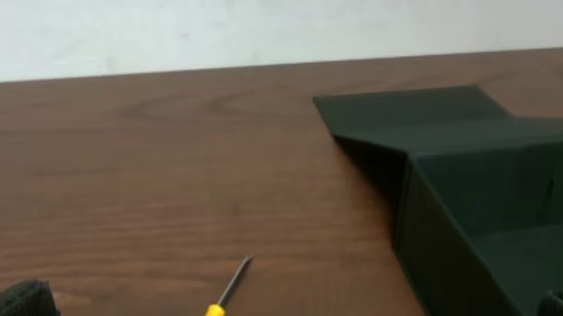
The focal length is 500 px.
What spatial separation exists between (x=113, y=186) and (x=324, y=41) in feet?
1.046

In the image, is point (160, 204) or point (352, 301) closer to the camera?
point (352, 301)

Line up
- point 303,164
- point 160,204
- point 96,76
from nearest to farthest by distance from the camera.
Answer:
1. point 160,204
2. point 303,164
3. point 96,76

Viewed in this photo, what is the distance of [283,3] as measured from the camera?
56.7cm

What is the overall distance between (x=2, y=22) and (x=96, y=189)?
255 millimetres

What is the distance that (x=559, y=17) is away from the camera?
0.650m

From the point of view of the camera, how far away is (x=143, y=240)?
0.357 metres

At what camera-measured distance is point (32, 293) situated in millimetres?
91

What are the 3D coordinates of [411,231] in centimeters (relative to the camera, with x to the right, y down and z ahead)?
(8.4, 4.7, 31.7)

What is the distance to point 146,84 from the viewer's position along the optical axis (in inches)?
22.37

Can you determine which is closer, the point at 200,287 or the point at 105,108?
the point at 200,287

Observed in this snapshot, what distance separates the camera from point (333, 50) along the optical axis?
0.613 m

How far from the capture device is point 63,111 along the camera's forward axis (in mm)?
512

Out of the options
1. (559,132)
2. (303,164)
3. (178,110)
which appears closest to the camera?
(559,132)

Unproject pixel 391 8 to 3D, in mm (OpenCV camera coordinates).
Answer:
(136, -184, 595)

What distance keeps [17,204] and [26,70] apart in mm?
233

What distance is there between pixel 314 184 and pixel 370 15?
11.04 inches

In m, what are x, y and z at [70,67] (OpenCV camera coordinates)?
(-0.239, -0.103, 0.564)

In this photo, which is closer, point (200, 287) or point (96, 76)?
point (200, 287)

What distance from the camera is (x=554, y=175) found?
341mm

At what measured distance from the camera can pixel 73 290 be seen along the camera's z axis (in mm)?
319

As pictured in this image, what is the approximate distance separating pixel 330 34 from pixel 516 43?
10.61 inches

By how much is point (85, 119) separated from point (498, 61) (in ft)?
1.671
